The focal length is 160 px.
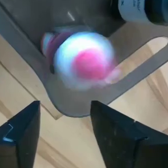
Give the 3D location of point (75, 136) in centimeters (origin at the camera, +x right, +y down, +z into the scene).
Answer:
(-1.3, 7.5, 24.0)

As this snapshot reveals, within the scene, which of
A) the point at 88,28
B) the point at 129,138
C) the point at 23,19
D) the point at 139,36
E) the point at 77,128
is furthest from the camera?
the point at 77,128

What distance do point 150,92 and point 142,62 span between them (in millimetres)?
48

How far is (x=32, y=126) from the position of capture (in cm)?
7.9

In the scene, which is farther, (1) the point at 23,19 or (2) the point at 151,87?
(2) the point at 151,87

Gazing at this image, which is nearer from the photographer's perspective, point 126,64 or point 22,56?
point 22,56

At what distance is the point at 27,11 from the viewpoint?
0.158 m

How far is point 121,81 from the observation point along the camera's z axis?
21.8 centimetres

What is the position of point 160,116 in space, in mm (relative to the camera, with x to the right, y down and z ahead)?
(110, 48, 264)

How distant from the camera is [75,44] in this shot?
0.301ft

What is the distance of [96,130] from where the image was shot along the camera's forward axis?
98mm

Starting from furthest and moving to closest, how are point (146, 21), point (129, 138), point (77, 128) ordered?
1. point (77, 128)
2. point (146, 21)
3. point (129, 138)

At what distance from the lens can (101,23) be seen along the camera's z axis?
185 millimetres

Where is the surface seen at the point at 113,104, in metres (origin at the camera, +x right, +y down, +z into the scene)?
(0.039, 0.028, 0.234)

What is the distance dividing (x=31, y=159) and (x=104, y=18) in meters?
0.159

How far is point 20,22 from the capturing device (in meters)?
0.161

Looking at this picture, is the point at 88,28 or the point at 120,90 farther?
the point at 120,90

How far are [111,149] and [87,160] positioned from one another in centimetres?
20.6

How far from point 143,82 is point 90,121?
8.8cm

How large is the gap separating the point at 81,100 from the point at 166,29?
129 mm

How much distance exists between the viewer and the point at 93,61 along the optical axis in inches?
3.51

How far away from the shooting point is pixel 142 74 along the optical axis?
22.3 centimetres

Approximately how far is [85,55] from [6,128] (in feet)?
0.175
